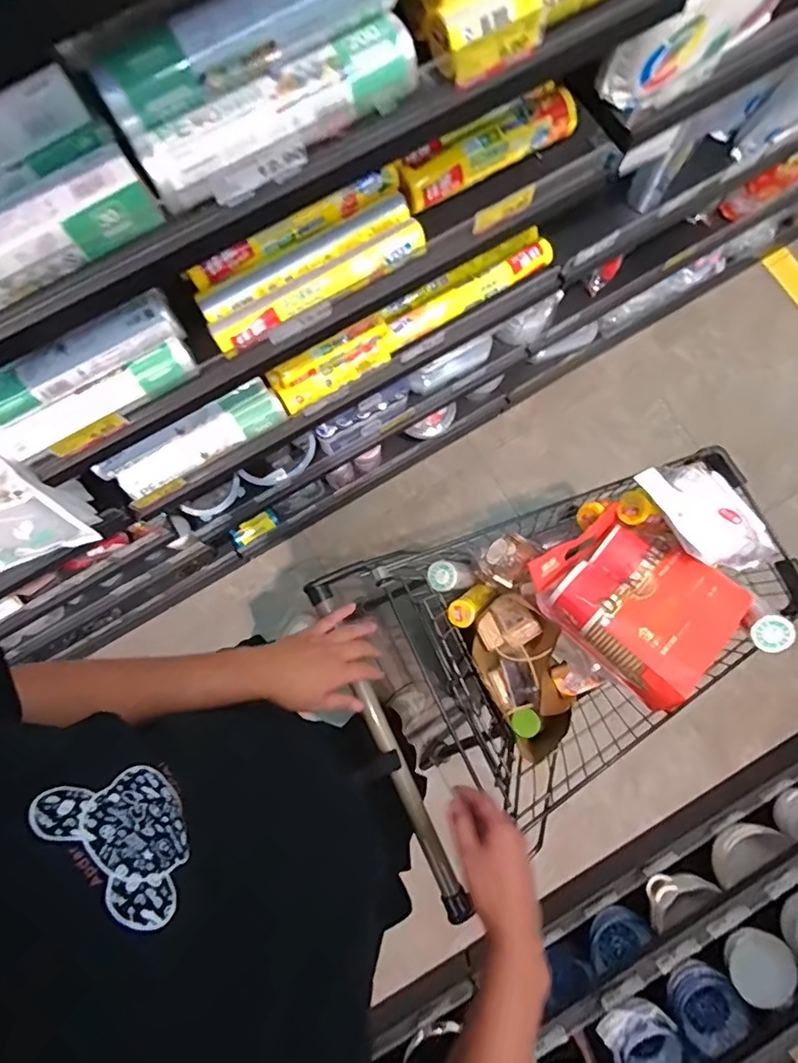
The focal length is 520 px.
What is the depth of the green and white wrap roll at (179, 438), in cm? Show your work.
Endpoints: (118, 486), (278, 399)
True size ≈ 30.8 cm
Size in the image = √((278 - 118)² + (486 - 399)²) = 182 px
Depth = focal length × true size / size in the image = 520 × 30.8 / 182 = 88.0 cm
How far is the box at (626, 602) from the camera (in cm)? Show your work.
Endpoints: (534, 557), (688, 700)
True size ≈ 35.1 cm
Size in the image = √((688 - 534)² + (700 - 557)²) = 210 px
Depth = focal length × true size / size in the image = 520 × 35.1 / 210 = 86.9 cm
